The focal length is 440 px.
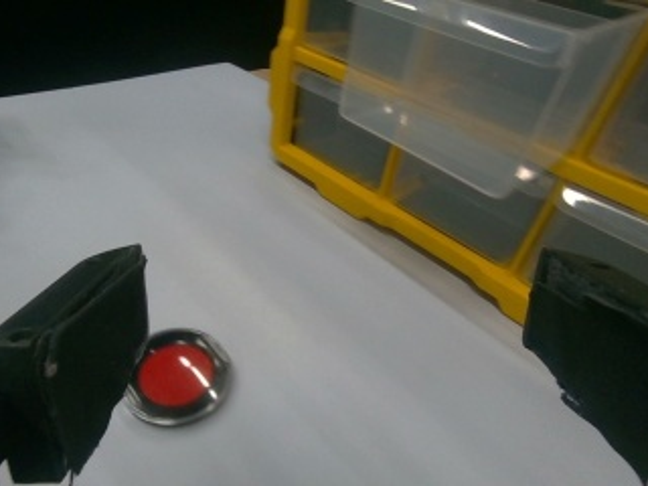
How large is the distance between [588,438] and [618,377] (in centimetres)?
23.9

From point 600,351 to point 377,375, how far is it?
0.210 meters

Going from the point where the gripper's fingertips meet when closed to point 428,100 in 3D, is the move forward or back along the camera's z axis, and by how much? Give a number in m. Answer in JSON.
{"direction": "forward", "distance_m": 0.127}

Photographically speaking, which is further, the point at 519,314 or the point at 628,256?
the point at 519,314

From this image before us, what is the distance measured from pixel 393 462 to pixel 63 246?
269 millimetres

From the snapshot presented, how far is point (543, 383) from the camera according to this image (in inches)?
11.43

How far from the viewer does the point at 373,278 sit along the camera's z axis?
34.3 cm

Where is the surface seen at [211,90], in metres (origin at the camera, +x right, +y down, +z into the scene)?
(-0.154, -0.209, 0.591)

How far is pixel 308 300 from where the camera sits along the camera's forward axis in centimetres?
31.4

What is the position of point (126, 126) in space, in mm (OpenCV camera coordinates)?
(-221, -130, 475)

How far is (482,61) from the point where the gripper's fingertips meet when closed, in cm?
16.2

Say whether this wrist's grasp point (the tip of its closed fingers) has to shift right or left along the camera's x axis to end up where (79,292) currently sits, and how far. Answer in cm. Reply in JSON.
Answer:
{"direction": "left", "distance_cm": 4.1}

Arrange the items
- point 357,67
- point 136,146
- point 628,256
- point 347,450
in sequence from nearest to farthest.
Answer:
point 347,450 → point 357,67 → point 628,256 → point 136,146

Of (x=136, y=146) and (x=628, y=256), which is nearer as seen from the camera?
(x=628, y=256)

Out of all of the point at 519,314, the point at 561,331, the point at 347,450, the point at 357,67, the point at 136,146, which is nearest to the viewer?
the point at 561,331

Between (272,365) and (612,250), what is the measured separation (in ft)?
0.717

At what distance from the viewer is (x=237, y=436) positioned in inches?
8.95

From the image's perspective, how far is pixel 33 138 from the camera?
42.4cm

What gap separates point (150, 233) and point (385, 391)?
21.3cm

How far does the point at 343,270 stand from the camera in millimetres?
345

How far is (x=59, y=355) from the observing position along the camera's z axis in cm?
6.1

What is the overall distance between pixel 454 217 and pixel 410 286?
6.3 centimetres

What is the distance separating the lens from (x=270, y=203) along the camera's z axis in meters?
0.402

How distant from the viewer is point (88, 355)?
67mm

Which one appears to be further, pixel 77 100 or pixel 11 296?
pixel 77 100

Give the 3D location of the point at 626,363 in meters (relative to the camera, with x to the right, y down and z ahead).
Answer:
(0.046, 0.018, 0.070)

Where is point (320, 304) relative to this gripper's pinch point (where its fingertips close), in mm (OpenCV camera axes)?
(-3, 37, 200)
